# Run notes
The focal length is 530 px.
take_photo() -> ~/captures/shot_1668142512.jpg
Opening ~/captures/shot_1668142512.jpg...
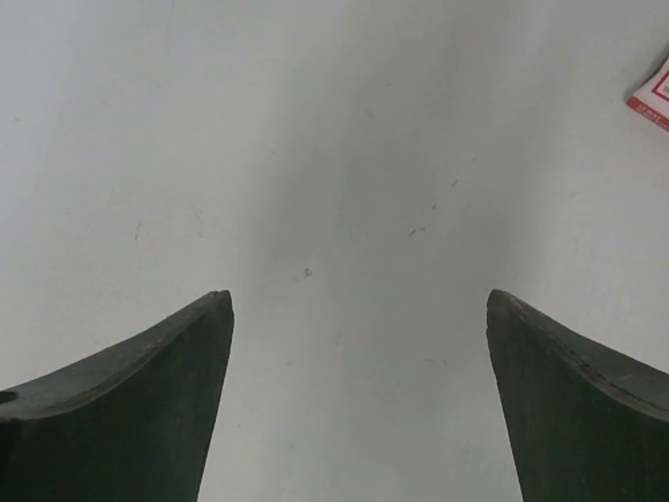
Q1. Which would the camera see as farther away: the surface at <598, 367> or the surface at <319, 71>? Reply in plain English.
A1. From the camera's viewpoint, the farther of the surface at <598, 367> and the surface at <319, 71> is the surface at <319, 71>.

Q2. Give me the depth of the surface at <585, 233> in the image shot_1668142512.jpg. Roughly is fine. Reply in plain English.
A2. The range from the camera to the surface at <585, 233> in the image shot_1668142512.jpg is 23 cm.

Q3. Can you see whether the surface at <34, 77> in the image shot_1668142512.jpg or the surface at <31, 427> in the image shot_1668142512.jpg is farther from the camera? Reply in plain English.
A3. Of the surface at <34, 77> in the image shot_1668142512.jpg and the surface at <31, 427> in the image shot_1668142512.jpg, the more remote from the camera is the surface at <34, 77> in the image shot_1668142512.jpg.

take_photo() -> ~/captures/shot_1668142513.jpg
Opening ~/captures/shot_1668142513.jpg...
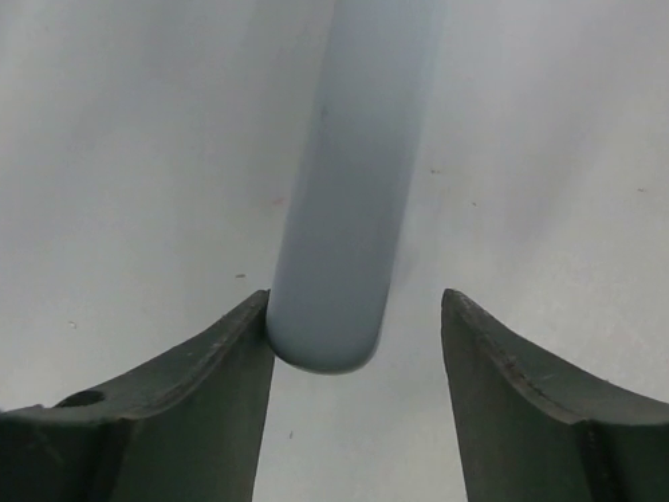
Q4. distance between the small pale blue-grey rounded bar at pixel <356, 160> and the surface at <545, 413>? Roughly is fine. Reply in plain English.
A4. A string stretched from the small pale blue-grey rounded bar at pixel <356, 160> to the surface at <545, 413> would measure 8 cm.

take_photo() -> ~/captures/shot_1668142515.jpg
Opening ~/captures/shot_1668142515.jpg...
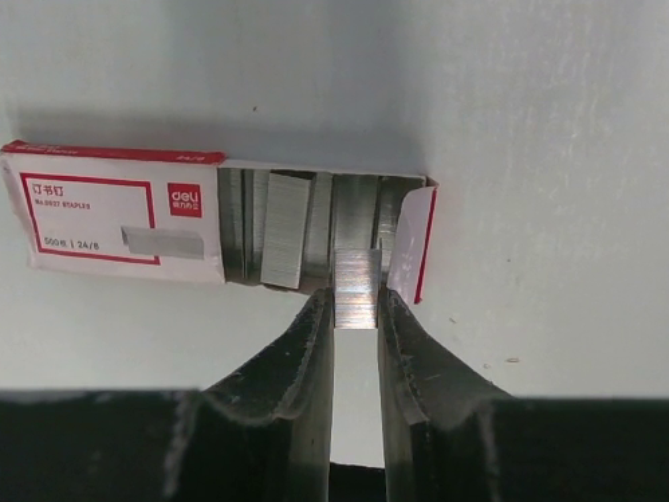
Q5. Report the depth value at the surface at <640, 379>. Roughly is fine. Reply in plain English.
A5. The camera sees the surface at <640, 379> at a depth of 16 cm.

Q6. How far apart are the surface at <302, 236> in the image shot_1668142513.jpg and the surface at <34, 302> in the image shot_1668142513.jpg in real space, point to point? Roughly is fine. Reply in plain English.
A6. The surface at <302, 236> in the image shot_1668142513.jpg and the surface at <34, 302> in the image shot_1668142513.jpg sit about 11 cm from each other.

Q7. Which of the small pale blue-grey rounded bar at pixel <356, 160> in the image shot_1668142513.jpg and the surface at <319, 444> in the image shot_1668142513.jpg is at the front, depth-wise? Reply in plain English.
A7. In the depth comparison of the small pale blue-grey rounded bar at pixel <356, 160> in the image shot_1668142513.jpg and the surface at <319, 444> in the image shot_1668142513.jpg, the closer one is the small pale blue-grey rounded bar at pixel <356, 160> in the image shot_1668142513.jpg.

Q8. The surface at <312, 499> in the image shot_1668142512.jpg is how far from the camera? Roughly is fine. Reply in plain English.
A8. The surface at <312, 499> in the image shot_1668142512.jpg has a depth from the camera of 26 cm.

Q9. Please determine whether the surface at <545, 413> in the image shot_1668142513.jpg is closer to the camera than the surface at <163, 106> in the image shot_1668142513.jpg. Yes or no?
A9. yes

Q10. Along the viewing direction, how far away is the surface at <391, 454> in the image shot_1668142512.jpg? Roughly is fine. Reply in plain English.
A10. Measured from the camera, the surface at <391, 454> in the image shot_1668142512.jpg is 25 cm away.

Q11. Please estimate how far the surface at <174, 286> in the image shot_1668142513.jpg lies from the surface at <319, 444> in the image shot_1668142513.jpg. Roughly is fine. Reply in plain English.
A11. The distance of the surface at <174, 286> in the image shot_1668142513.jpg from the surface at <319, 444> in the image shot_1668142513.jpg is about 7 cm.

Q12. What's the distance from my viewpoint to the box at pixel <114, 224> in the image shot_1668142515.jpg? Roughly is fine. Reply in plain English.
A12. The camera depth at the box at pixel <114, 224> in the image shot_1668142515.jpg is 16 cm.

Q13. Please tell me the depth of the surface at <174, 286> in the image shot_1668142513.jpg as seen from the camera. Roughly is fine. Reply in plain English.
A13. The camera depth at the surface at <174, 286> in the image shot_1668142513.jpg is 18 cm.

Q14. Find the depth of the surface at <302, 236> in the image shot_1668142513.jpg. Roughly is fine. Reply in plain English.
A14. The camera is separated from the surface at <302, 236> in the image shot_1668142513.jpg by 13 cm.

